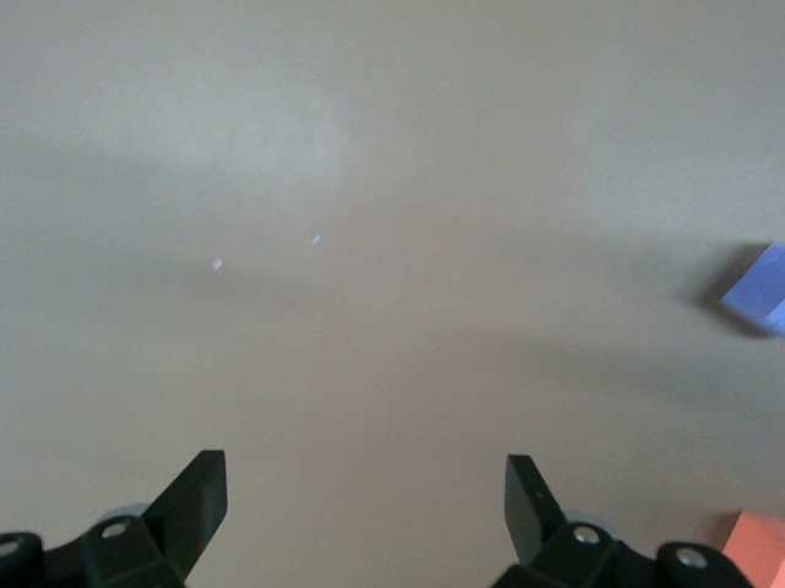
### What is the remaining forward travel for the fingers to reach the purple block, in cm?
22.5 centimetres.

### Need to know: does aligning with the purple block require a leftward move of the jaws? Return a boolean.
False

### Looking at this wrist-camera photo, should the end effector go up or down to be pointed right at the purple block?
Up.

